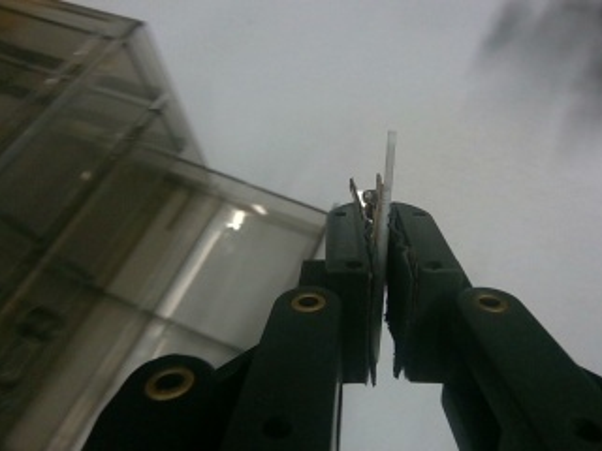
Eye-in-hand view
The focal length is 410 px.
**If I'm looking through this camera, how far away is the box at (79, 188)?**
15.8 centimetres or so.

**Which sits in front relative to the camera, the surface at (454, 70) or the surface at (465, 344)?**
The surface at (465, 344) is closer to the camera.

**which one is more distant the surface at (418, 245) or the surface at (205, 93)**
That would be the surface at (205, 93).

